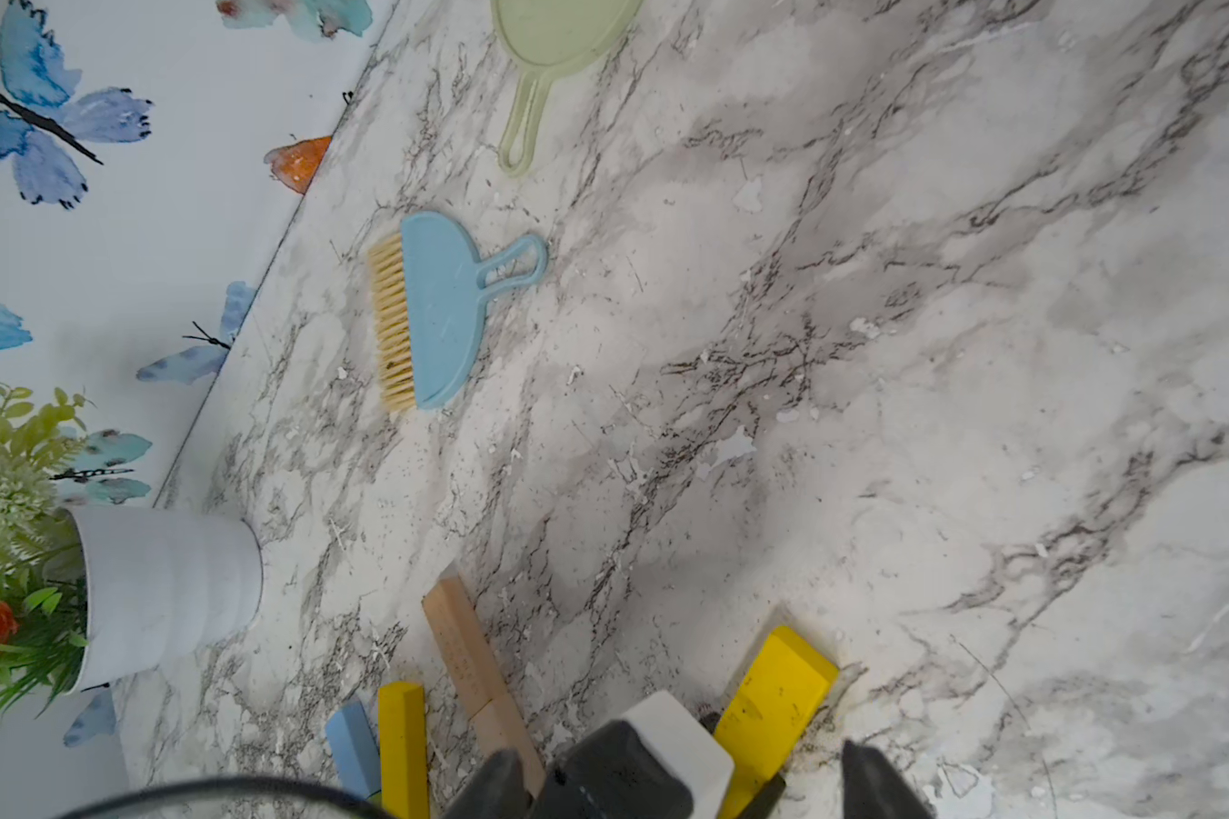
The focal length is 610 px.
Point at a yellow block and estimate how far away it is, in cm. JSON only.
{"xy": [785, 684], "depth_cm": 24.9}
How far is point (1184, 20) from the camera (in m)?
0.196
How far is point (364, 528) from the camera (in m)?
0.442
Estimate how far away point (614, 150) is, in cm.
32.2
